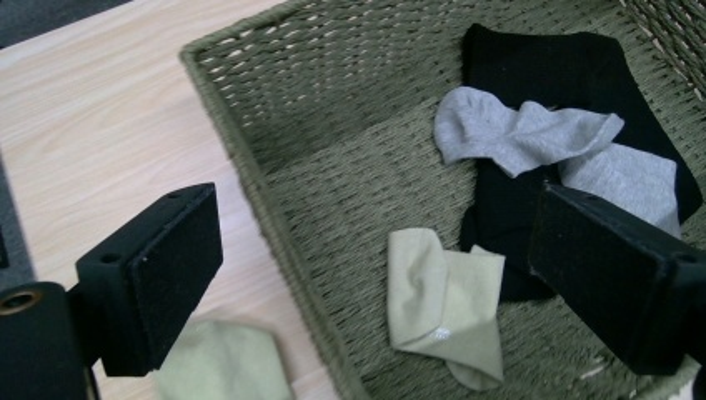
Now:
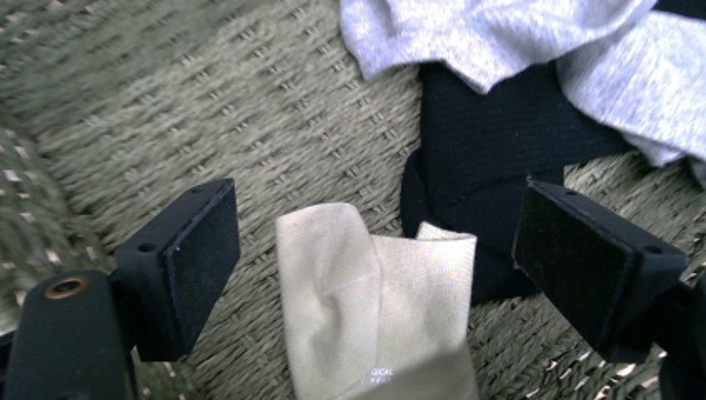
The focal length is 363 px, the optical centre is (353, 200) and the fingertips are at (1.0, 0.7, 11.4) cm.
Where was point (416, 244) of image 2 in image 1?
[469, 257]
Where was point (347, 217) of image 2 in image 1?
[430, 236]
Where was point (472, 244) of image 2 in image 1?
[502, 260]
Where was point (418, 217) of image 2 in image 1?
[471, 242]
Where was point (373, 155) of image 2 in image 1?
[446, 206]
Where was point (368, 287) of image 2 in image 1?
[440, 276]
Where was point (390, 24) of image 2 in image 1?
[463, 136]
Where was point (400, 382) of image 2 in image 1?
[454, 339]
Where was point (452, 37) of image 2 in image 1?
[497, 146]
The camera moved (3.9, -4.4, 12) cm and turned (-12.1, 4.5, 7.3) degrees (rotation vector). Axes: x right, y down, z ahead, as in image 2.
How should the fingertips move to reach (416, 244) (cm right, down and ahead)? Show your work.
Same point in image 1: (469, 257)
Lens distortion: small
Without the rotation = (469, 257) rotated by (12.1, -4.5, -7.3) degrees = (439, 167)
Parallax in y = 167 - 244 = -77 px
Pixels from centre = 167 - 200 = -33 px
Depth = (focal length * move down - pixels from centre * move ahead) / parallax = (363 * (-4.4) - (-33) * 12) / (-77) = (-1597.2 - (-396)) / (-77) = -1201.2 / (-77) = 15.6 cm
Right of the camera = (x - centre x) * depth / focal length = (416 - 353) * 15.6 / 363 = 2.7 cm
Down from the camera = (y - centre y) * depth / focal length = (244 - 200) * 15.6 / 363 = 1.9 cm
Offset = (right, down, depth) - fingertips = (2.7, 1.9, 15.6) - (1.0, 0.7, 11.4) = (1.7, 1.2, 4.2) cm
Is that point where the fingertips would close? no
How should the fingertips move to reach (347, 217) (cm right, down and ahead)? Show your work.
Same point in image 1: (430, 236)
Lens distortion: small
Without the rotation = (430, 236) rotated by (12.1, -4.5, -7.3) degrees = (400, 151)
Parallax in y = 151 - 217 = -66 px
Pixels from centre = 151 - 200 = -49 px
Depth = (focal length * move down - pixels from centre * move ahead) / parallax = (363 * (-4.4) - (-49) * 12) / (-66) = (-1597.2 - (-588)) / (-66) = -1009.2 / (-66) = 15.3 cm
Right of the camera = (x - centre x) * depth / focal length = (347 - 353) * 15.3 / 363 = -0.3 cm
Down from the camera = (y - centre y) * depth / focal length = (217 - 200) * 15.3 / 363 = 0.7 cm
Offset = (right, down, depth) - fingertips = (-0.3, 0.7, 15.3) - (1.0, 0.7, 11.4) = (-1.3, 0.0, 3.9) cm
Is that point where the fingertips would close? no
